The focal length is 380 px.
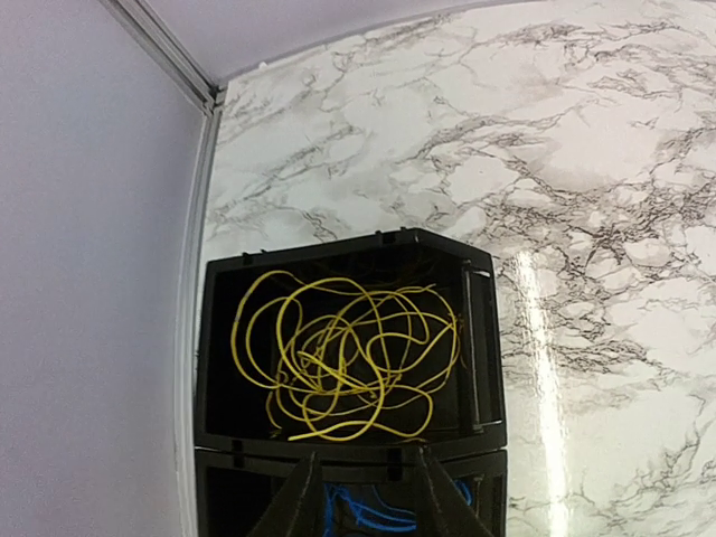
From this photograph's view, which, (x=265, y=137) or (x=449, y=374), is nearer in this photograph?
(x=449, y=374)

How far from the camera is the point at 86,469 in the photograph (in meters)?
0.231

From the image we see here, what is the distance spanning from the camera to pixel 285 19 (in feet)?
1.284

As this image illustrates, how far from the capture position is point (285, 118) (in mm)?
374

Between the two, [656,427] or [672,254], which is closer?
[656,427]

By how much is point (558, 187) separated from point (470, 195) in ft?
0.236

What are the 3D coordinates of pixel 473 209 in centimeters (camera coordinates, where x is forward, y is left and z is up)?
(27.9, -8.3, 5.1)

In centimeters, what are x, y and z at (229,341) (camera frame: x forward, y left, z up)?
(23.3, 8.8, -4.3)

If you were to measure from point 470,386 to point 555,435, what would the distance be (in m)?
0.080

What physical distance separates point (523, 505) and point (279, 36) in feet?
1.811

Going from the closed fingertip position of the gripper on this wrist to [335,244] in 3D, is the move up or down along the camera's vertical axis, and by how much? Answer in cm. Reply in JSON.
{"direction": "up", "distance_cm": 7.1}

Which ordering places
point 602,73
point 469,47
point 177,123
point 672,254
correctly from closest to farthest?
point 672,254, point 602,73, point 469,47, point 177,123

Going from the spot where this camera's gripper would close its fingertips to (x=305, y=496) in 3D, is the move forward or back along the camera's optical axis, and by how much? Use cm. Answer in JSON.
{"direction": "back", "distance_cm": 2.1}

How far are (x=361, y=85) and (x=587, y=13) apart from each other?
28.5cm

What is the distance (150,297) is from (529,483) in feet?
1.257

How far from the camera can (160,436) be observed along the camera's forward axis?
0.324 meters

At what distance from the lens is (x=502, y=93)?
306 mm

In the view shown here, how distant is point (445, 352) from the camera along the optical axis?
0.248 m

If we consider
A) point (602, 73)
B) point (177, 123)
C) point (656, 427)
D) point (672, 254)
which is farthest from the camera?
point (177, 123)

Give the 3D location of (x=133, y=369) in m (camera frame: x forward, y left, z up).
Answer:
(0.314, 0.226, -0.091)

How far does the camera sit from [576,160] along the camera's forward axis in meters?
0.265

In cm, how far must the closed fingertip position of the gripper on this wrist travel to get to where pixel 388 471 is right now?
8.2

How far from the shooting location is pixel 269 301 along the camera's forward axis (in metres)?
0.261

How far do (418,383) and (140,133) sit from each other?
1.297 ft

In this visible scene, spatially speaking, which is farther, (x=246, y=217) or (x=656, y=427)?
(x=246, y=217)

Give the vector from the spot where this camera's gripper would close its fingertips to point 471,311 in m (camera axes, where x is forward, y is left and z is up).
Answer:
(0.122, -0.061, 0.032)

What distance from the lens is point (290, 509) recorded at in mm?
66
